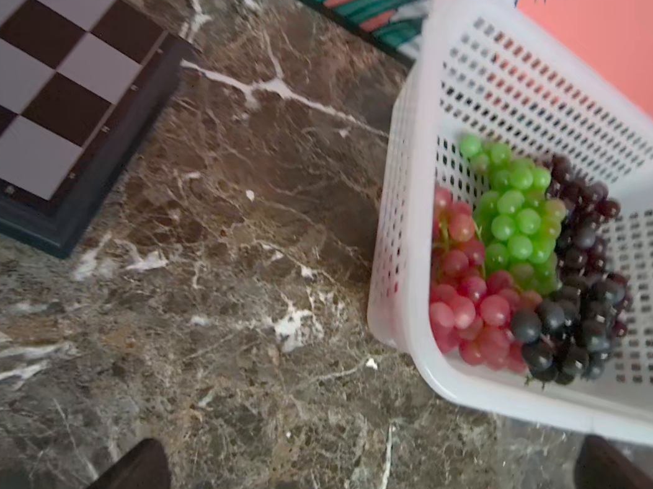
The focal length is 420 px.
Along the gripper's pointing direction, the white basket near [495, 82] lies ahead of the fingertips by 31 cm.
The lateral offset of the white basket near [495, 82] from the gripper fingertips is 11 cm to the right.
